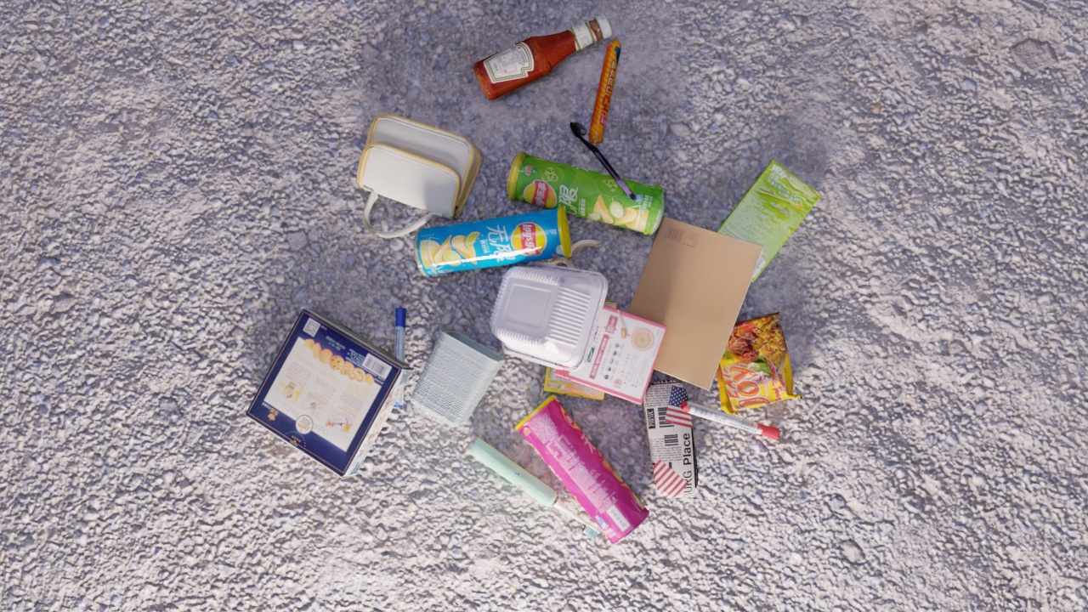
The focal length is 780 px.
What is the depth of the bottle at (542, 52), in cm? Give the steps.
Edges: (479, 84), (610, 22)
Real size parallel to the image plane ≈ 20.9 cm
Size in the image = sqrt((610 - 479)^2 + (84 - 22)^2) = 145 px
Depth = focal length * real size / size in the image = 780 * 20.9 / 145 = 112.4 cm
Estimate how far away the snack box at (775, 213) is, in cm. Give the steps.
Edges: (819, 192), (751, 280)
Real size parallel to the image plane ≈ 15.6 cm
Size in the image = sqrt((819 - 751)^2 + (280 - 192)^2) = 111 px
Depth = focal length * real size / size in the image = 780 * 15.6 / 111 = 109.6 cm
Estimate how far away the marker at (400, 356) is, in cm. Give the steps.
Edges: (400, 306), (399, 408)
Real size parallel to the image plane ≈ 14.9 cm
Size in the image = sqrt((400 - 399)^2 + (408 - 306)^2) = 102 px
Depth = focal length * real size / size in the image = 780 * 14.9 / 102 = 113.9 cm
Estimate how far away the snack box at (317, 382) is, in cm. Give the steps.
Edges: (359, 337), (296, 448)
Real size parallel to the image plane ≈ 18.5 cm
Size in the image = sqrt((359 - 296)^2 + (448 - 337)^2) = 128 px
Depth = focal length * real size / size in the image = 780 * 18.5 / 128 = 112.7 cm
